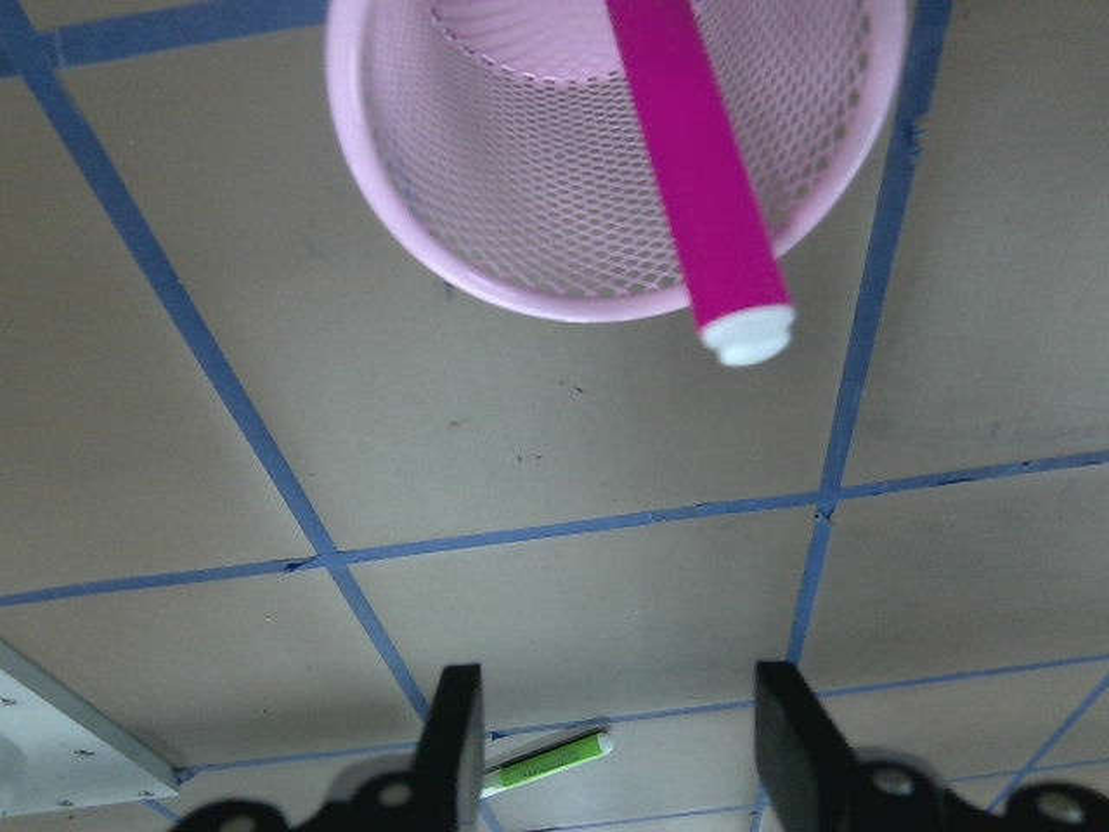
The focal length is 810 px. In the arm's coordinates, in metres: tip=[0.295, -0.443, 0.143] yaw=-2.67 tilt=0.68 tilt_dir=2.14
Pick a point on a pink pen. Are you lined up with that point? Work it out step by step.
Pink pen: at (730, 267)
Spot straight below the gripper: (552, 261)
Offset right in the picture ~ 0.016 m
Offset up in the picture ~ 0.088 m
Picture right, in the arm's axes = (cos(yaw), sin(yaw)) = (cos(-2.67), sin(-2.67)) = (-0.891, -0.454)
Picture up, in the arm's axes = (-sin(yaw), cos(yaw)) = (0.454, -0.891)
Move = offset right * picture right + offset up * picture up = 0.016 * (-0.891, -0.454) + 0.088 * (0.454, -0.891) = (0.026, -0.086) m
Target = tip + move = (0.295, -0.443) + (0.026, -0.086) = (0.321, -0.529) m
Distance to move = sqrt(0.026**2 + (-0.086)**2) = 0.090 m
Lined up (within 0.02 m)? 0.090 >= 0.02, so no
